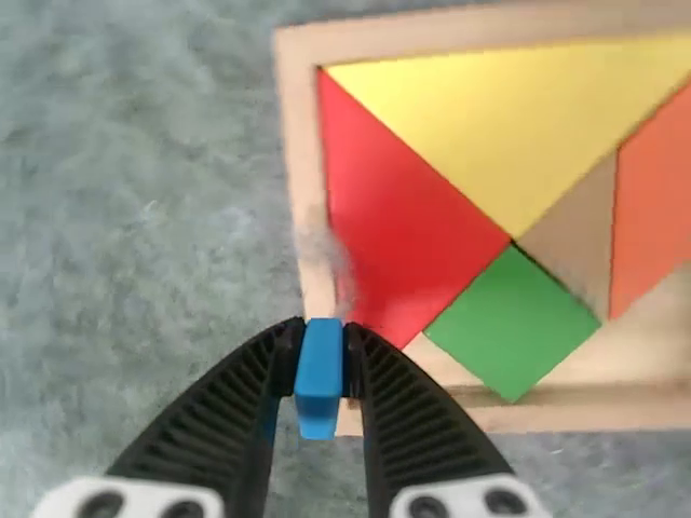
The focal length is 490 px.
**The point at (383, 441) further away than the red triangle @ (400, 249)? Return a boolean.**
false

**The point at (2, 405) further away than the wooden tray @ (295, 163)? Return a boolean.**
true

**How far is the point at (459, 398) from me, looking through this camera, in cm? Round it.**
15 cm

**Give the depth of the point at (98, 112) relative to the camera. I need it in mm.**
145 mm

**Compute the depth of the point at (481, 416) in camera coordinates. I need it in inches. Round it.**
6 in

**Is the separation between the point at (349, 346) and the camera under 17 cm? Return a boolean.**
true

